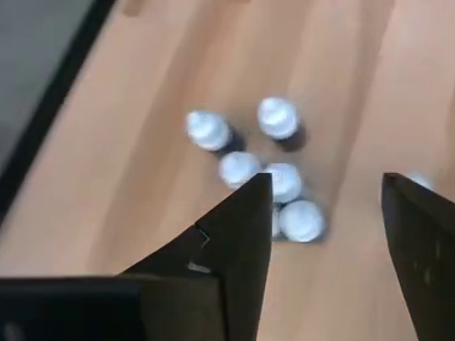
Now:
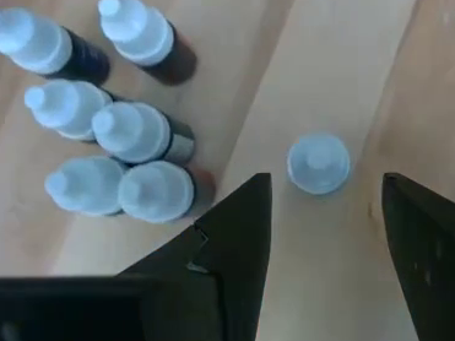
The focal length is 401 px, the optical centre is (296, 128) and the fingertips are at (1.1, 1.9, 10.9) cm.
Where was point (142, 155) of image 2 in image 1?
[289, 198]
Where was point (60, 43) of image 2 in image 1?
[225, 129]
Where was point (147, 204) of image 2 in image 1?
[295, 231]
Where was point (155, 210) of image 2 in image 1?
[300, 235]
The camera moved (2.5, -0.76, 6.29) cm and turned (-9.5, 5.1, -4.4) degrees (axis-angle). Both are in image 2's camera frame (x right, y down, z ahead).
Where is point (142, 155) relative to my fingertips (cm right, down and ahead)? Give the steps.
In image 1: (289, 198)
Lens distortion: small
Without the rotation = (289, 198) rotated by (9.5, -5.1, 4.4) degrees = (251, 129)
Shift in x = 251 - 142 = 109 px
Pixels from centre = 251 - 296 = -45 px
Depth = (focal length * move right - pixels from centre * move ahead) / shift = (401 * 2.5 - (-45) * 6.29) / 109 = (1002.5 - (-283.05)) / 109 = 1285.55 / 109 = 11.8 cm
Right of the camera = (x - centre x) * depth / focal length = (142 - 296) * 11.8 / 401 = -4.5 cm
Down from the camera = (y - centre y) * depth / focal length = (155 - 128) * 11.8 / 401 = 0.8 cm
From the fingertips = (right, down, depth) - fingertips = (-4.5, 0.8, 11.8) - (1.1, 1.9, 10.9) = (-5.6, -1.1, 0.9) cm
Between the fingers? no
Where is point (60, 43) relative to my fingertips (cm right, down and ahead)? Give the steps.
In image 1: (225, 129)
Lens distortion: small
Without the rotation = (225, 129) rotated by (9.5, -5.1, 4.4) degrees = (189, 54)
Shift in x = 189 - 60 = 129 px
Pixels from centre = 189 - 296 = -107 px
Depth = (focal length * move right - pixels from centre * move ahead) / shift = (401 * 2.5 - (-107) * 6.29) / 129 = (1002.5 - (-673.03)) / 129 = 1675.53 / 129 = 13.0 cm
Right of the camera = (x - centre x) * depth / focal length = (60 - 296) * 13.0 / 401 = -7.7 cm
Down from the camera = (y - centre y) * depth / focal length = (43 - 128) * 13.0 / 401 = -2.8 cm
From the fingertips = (right, down, depth) - fingertips = (-7.7, -2.8, 13.0) - (1.1, 1.9, 10.9) = (-8.8, -4.7, 2.1) cm
Between the fingers? no
